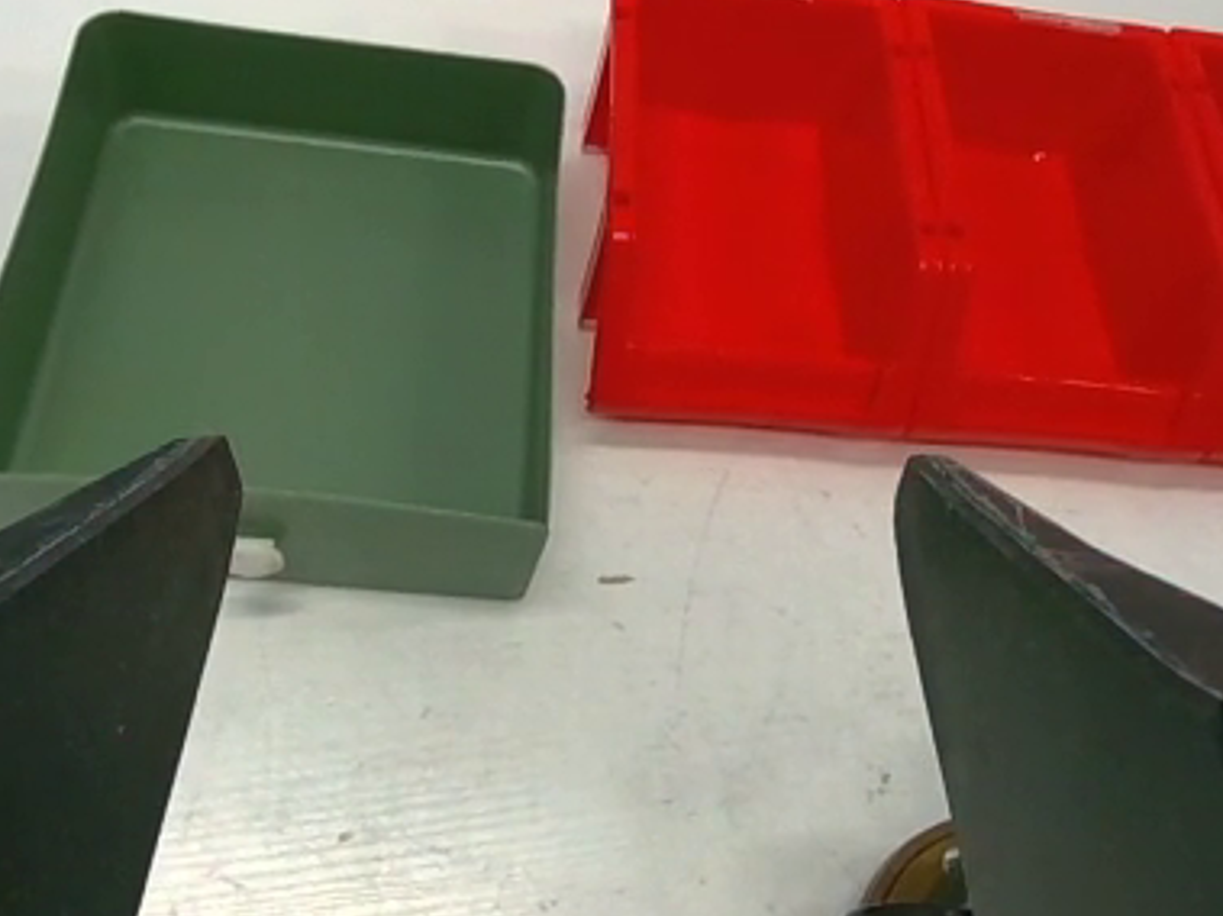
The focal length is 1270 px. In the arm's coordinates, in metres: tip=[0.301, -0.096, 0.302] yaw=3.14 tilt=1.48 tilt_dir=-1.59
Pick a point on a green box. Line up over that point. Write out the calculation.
Green box: pixel (282, 249)
Going straight down, the gripper lands at: (420, 907)
Offset right in the picture: about -0.075 m
Offset up in the picture: about 0.233 m
Picture right, in the arm's axes = (cos(yaw), sin(yaw)) = (cos(3.14), sin(3.14)) = (-1.000, 0.002)
Picture up, in the arm's axes = (-sin(yaw), cos(yaw)) = (-0.002, -1.000)
Move = offset right * picture right + offset up * picture up = -0.075 * (-1.000, 0.002) + 0.233 * (-0.002, -1.000) = (0.075, -0.233) m
New position = tip + move = (0.301, -0.096) + (0.075, -0.233) = (0.376, -0.329) m
Distance to move = sqrt(0.075^2 + (-0.233)^2) = 0.245 m
Lined up before the move (within 0.02 m)? 0.245 >= 0.02, so no
